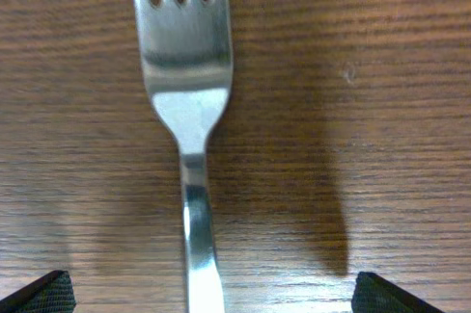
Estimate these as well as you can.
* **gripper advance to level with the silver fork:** 2 cm
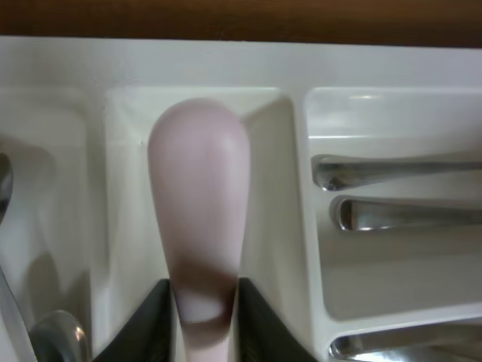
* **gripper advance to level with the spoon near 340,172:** 10 cm
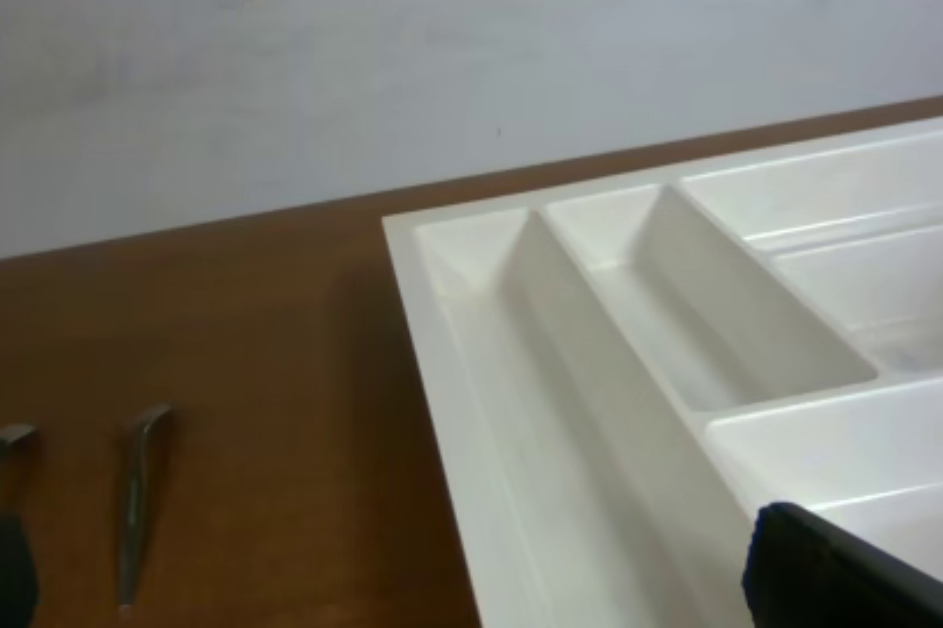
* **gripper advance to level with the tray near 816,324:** 21 cm
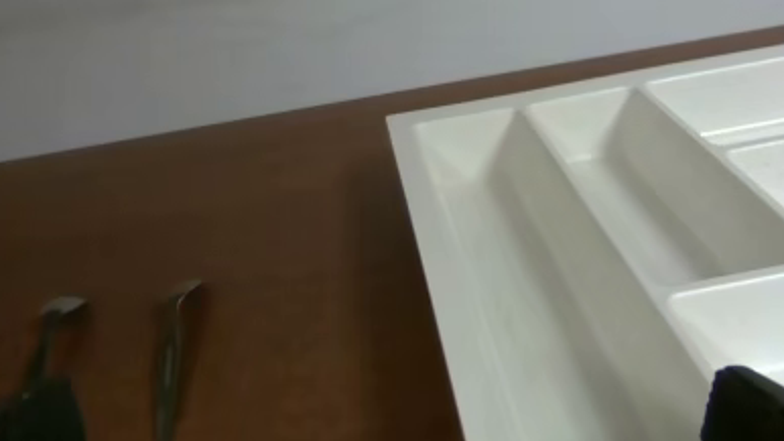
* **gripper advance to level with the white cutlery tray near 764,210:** 21 cm
